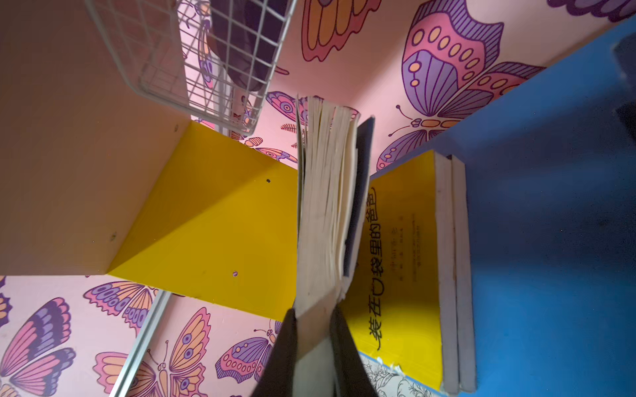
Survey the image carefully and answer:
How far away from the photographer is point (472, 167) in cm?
17.6

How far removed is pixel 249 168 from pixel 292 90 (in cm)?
15.0

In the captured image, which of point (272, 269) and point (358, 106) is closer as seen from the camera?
point (272, 269)

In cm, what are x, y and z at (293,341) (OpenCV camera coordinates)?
(-0.6, 4.4, 7.0)

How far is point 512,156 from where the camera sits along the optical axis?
15.2 cm

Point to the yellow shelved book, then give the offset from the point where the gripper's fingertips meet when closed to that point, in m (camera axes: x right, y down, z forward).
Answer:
[402, 257], offset (0.069, -0.005, 0.073)

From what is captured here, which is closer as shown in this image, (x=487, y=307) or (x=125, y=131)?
(x=487, y=307)

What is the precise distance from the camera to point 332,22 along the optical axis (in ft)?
0.87

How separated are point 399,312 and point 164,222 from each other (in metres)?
0.27

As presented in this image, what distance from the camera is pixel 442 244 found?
5.76 inches

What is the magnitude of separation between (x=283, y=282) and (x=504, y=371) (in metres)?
0.24

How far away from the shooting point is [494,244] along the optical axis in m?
0.14

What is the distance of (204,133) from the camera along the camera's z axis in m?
0.32

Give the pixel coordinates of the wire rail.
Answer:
(213, 68)

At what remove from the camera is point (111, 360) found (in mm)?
513

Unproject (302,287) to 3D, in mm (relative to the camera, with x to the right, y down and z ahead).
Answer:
(-4, 32, 81)

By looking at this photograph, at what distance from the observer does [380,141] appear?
0.42 metres

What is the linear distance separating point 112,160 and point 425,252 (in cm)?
24.1

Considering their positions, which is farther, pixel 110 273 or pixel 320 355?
pixel 110 273
